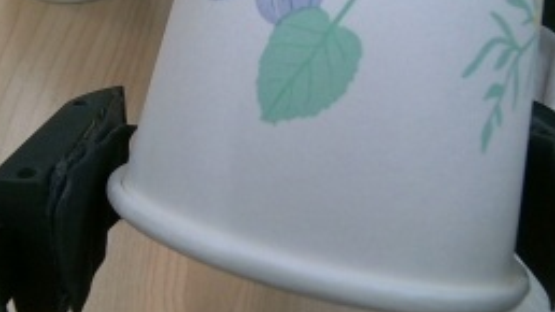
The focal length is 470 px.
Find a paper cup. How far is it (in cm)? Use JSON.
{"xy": [321, 173], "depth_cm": 5.2}
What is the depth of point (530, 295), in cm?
20.9
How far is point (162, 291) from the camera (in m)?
0.181
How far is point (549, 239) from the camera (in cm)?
7.5
